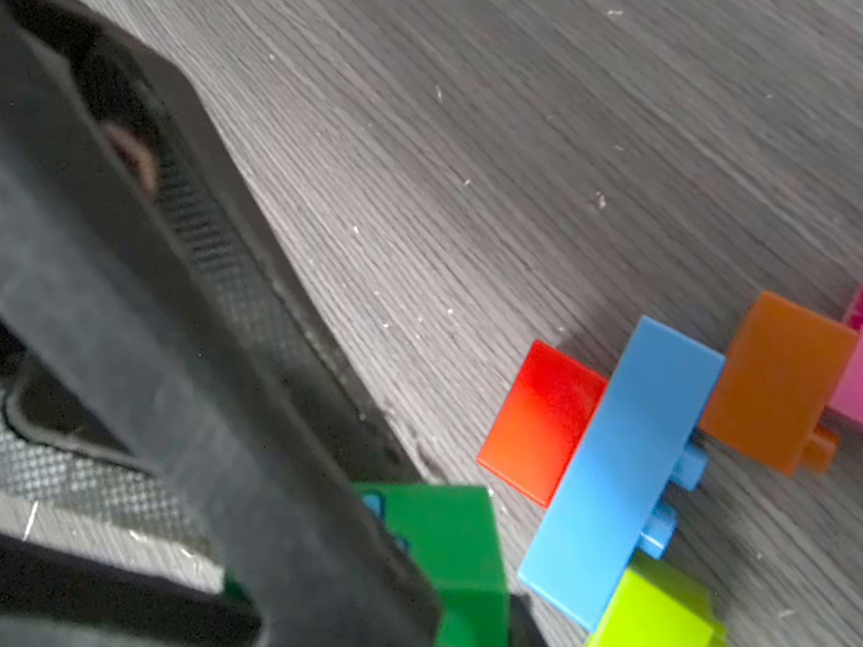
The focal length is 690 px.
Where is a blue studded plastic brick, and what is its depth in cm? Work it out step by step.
Location: (609, 518)
Opposite edges: (565, 613), (697, 343)
Span in pixels = √((697 − 565)² + (613 − 343)²) = 301 px
Actual span ≈ 6.2 cm
Depth = focal length × actual span ÷ span in pixels = 690 × 6.2 ÷ 301 = 14.2 cm
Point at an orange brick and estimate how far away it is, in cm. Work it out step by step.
Location: (793, 348)
Opposite edges: (756, 459), (819, 314)
Span in pixels = √((819 − 756)² + (459 − 314)²) = 158 px
Actual span ≈ 3.0 cm
Depth = focal length × actual span ÷ span in pixels = 690 × 3.0 ÷ 158 = 13.1 cm
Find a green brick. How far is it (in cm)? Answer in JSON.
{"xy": [656, 646], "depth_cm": 14.1}
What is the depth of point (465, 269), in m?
0.208
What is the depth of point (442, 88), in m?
0.223
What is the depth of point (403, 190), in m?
0.222
